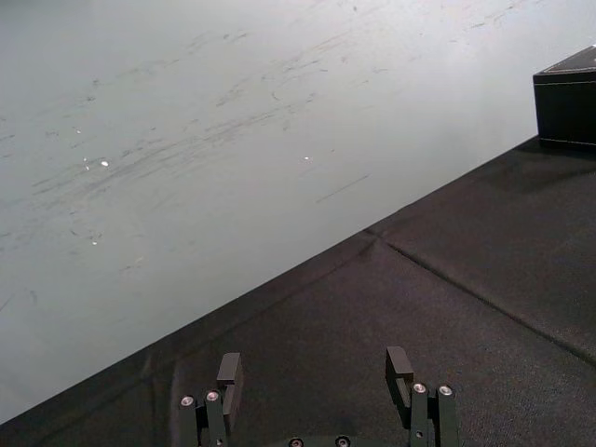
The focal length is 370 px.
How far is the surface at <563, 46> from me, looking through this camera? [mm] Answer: 745 mm
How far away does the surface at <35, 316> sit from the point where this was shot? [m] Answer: 0.617 m
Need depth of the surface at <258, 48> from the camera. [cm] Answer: 58.4 cm
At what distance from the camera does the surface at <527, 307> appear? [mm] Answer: 308 mm
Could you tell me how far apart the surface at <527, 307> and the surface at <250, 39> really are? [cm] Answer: 52.5 cm
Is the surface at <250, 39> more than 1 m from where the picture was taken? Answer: no
